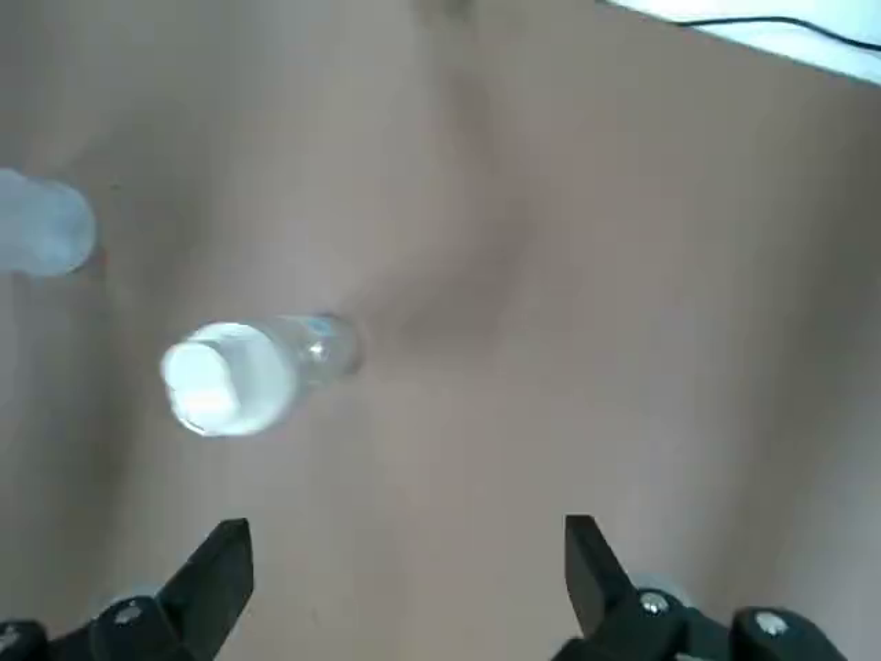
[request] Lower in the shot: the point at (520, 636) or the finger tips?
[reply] In the shot, the point at (520, 636) appears lower than the finger tips.
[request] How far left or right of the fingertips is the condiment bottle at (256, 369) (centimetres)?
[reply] My estimate is 10.2 centimetres to the left.
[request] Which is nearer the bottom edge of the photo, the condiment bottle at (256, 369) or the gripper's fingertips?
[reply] The gripper's fingertips are nearer the bottom of the photo than the condiment bottle at (256, 369).
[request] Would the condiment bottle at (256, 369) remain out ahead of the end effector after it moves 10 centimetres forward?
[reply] yes
